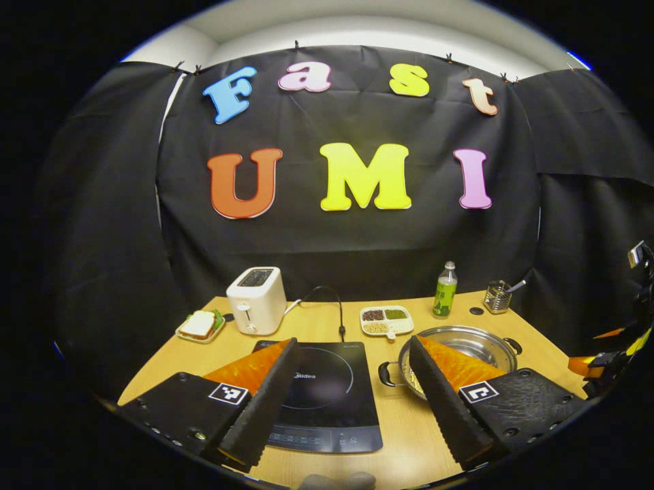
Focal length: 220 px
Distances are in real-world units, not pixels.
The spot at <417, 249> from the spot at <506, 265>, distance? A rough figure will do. 52 centimeters
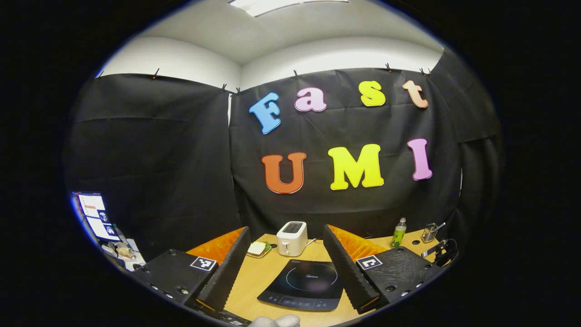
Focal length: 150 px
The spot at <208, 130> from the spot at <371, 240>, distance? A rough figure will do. 134 centimeters
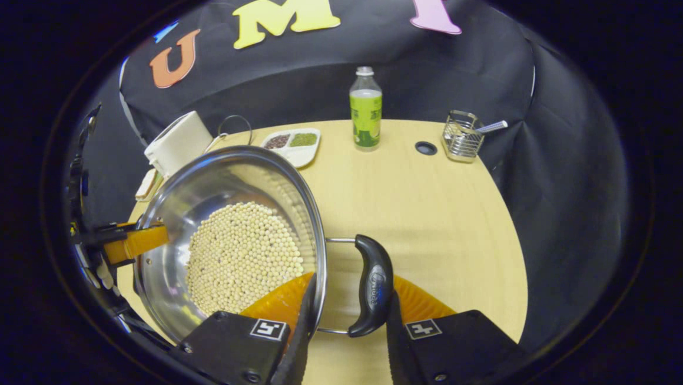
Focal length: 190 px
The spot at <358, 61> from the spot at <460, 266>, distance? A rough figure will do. 57 centimeters
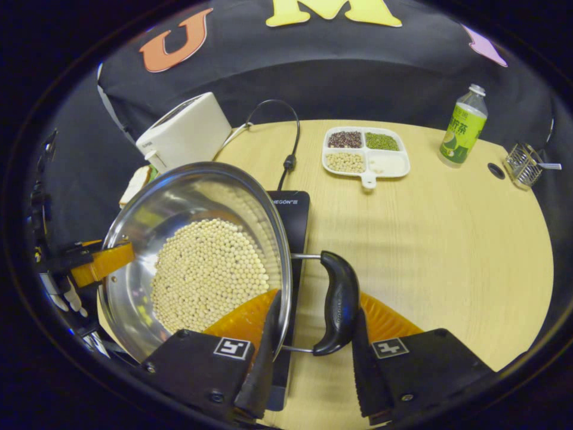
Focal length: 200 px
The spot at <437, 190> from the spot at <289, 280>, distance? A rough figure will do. 28 centimeters
